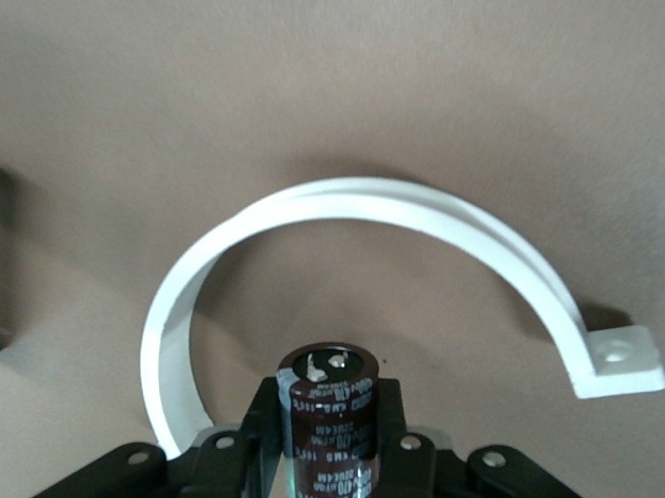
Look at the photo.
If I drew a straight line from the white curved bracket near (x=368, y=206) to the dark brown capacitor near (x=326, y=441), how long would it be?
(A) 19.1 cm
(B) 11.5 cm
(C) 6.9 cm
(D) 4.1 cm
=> C
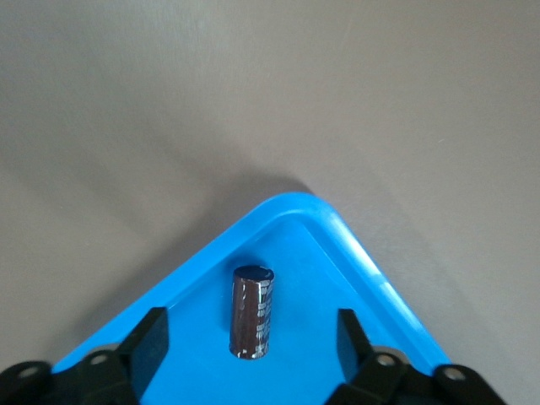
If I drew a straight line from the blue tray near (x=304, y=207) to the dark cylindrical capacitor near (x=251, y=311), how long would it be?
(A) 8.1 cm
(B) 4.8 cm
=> A
